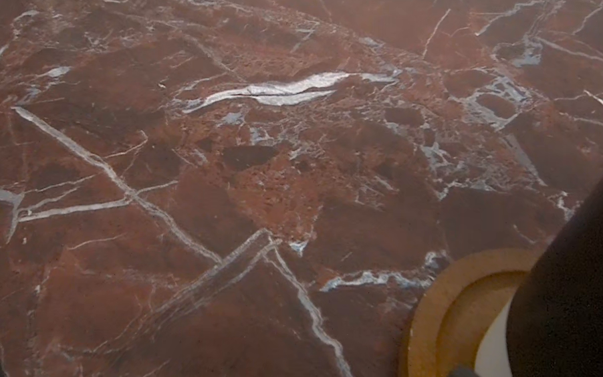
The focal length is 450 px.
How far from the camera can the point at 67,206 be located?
193 mm

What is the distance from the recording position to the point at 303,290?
0.624ft

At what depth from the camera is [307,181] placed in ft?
0.726

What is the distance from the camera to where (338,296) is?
191 millimetres

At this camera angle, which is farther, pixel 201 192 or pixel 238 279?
pixel 201 192

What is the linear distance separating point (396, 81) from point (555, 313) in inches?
6.73

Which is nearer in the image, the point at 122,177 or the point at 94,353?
the point at 94,353

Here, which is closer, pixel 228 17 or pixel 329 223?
pixel 329 223

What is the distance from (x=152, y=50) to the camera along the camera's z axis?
0.259 metres

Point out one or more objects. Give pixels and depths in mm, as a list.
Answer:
- brown coaster [427, 350]: 173 mm

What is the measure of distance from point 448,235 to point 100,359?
153mm

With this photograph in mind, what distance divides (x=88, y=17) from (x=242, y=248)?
18.6 cm

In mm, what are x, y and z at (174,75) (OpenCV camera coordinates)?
(-75, -61, 250)

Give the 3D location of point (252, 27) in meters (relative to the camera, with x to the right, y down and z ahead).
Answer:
(-0.033, -0.099, 0.285)

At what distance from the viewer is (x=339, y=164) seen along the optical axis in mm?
231

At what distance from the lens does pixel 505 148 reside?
0.827 ft

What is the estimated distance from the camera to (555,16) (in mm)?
331

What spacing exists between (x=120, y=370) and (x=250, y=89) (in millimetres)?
150
